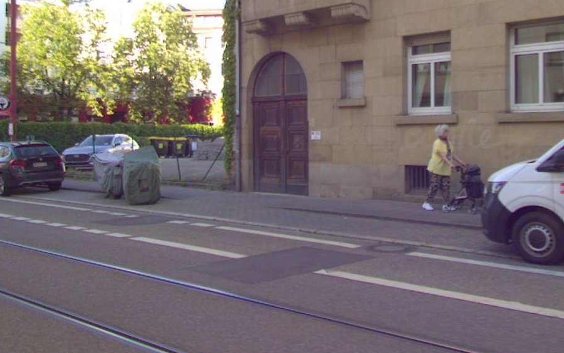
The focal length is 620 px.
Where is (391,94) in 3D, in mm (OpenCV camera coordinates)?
(2467, -1809, 13900)

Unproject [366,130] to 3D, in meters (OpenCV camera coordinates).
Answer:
(1.99, -1.05, 14.42)

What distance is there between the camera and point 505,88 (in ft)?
39.7

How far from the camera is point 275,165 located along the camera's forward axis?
16.9m

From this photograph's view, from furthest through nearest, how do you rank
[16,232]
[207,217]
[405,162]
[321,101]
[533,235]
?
1. [321,101]
2. [405,162]
3. [207,217]
4. [16,232]
5. [533,235]

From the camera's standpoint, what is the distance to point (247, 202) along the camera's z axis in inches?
588

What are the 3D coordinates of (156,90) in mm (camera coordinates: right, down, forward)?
(-10716, -7220, 53145)

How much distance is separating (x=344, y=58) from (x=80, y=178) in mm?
12445

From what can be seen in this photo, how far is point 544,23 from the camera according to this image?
1216 cm

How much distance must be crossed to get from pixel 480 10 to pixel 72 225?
29.5ft

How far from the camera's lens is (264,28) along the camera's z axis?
15767 mm

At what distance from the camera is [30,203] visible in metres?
17.0

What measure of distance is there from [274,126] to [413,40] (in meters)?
4.71

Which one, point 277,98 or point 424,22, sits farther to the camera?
point 277,98

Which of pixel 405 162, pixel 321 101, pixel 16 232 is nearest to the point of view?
pixel 16 232

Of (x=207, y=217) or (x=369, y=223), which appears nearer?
(x=369, y=223)

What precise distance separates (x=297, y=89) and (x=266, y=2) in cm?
229

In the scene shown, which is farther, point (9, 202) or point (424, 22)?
point (9, 202)

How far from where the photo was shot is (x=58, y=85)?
161ft

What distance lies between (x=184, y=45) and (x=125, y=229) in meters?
47.4

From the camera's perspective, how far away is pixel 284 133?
649 inches

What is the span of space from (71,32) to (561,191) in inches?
1910

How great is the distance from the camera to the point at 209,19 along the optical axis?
71.6 m
